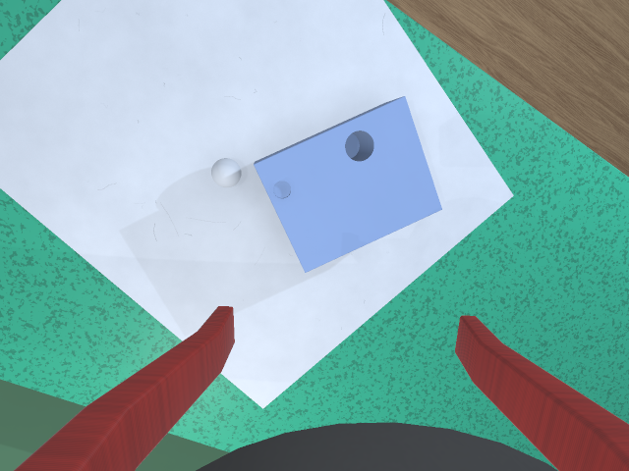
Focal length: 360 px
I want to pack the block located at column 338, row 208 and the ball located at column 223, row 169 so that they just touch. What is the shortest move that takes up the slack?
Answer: 0.6 inches.
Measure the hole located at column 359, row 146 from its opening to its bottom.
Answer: 2.1 inches.
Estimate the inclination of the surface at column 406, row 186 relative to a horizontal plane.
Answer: 0°.
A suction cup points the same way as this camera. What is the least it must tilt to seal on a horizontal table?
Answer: 16°.
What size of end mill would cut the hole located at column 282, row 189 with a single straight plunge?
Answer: 0.7 inches.
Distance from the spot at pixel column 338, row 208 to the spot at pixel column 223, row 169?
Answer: 4.7 inches.
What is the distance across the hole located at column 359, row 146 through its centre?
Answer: 1.1 inches.
